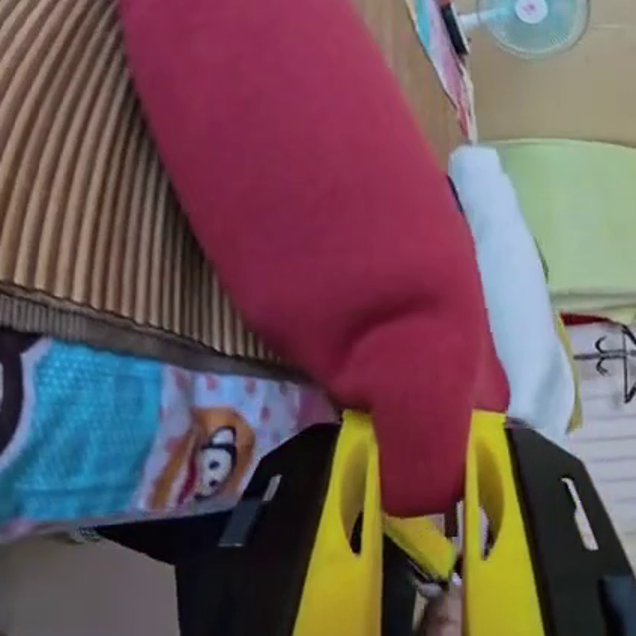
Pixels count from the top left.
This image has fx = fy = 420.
[request] What's the distance from my viewpoint to the spot at pixel 301,510? Tell me briefly.
[reply] Its depth is about 0.08m.
[request] How far away from the viewer does the spot at pixel 582,107 sit? Tell me briefly.
[reply] 1.67m, roughly.
[request] If I'm looking through this camera, how far away is the spot at pixel 567,170? Tell me briefly.
[reply] It's about 1.86m away.
[request] How far is the spot at pixel 567,188 from me, looking through this camera? Tell me briefly.
[reply] Around 1.84m.
